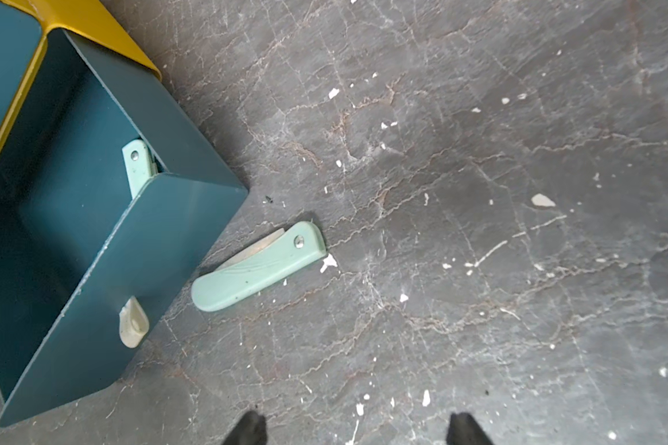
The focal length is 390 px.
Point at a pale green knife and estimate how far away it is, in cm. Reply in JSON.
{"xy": [287, 249], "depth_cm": 21.5}
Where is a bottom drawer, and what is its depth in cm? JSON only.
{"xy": [62, 247], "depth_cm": 30.8}
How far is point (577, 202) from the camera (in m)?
0.165
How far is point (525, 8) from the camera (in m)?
0.179
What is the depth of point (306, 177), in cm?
22.4
